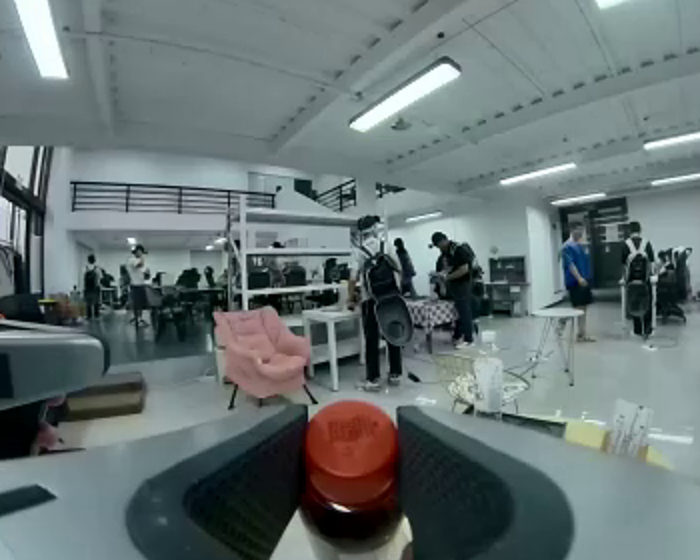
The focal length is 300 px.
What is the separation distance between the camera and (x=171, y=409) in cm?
251.5

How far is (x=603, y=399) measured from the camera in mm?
2054

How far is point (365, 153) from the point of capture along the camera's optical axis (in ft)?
14.391

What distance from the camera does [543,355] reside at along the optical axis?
130.67 inches

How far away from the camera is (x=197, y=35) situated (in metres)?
1.707

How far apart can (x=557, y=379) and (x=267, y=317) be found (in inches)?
118.06

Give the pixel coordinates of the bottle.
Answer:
(351, 483)

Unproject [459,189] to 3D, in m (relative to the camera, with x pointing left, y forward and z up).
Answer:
(-1.994, 5.156, 1.644)

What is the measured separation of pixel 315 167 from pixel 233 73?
211.7cm

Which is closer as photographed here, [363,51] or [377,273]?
[363,51]

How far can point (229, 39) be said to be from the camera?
1.819 meters

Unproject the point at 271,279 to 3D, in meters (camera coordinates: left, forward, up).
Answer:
(0.901, 3.366, 0.007)

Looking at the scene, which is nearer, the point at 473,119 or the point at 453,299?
the point at 473,119

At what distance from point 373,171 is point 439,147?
1.179 metres

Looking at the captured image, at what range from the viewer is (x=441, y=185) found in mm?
5105

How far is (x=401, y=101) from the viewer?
7.485 feet

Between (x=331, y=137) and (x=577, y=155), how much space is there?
3.968 meters
